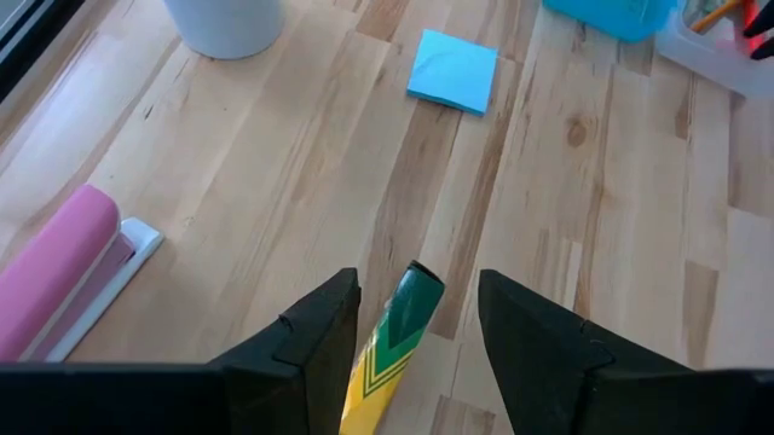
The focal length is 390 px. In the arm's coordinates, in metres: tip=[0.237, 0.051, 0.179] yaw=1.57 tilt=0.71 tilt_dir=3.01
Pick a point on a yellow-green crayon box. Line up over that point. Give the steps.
Yellow-green crayon box: pixel (393, 351)
Spot straight below the gripper: (383, 330)
Gap right in the picture ≈ 0.006 m
Gap up in the picture ≈ -0.011 m
Picture right, in the arm's axes = (cos(yaw), sin(yaw)) = (cos(1.57), sin(1.57)) = (0.001, 1.000)
Picture up, in the arm's axes = (-sin(yaw), cos(yaw)) = (-1.000, 0.001)
Move = gap right × picture right + gap up × picture up = 0.006 × (0.001, 1.000) + (-0.011) × (-1.000, 0.001) = (0.011, 0.006) m
Target = tip + move = (0.237, 0.051) + (0.011, 0.006) = (0.248, 0.057) m
Distance to move = √(0.011² + 0.006²) = 0.013 m
Lined up before moving (within 0.02 m)? 0.013 < 0.02, so yes
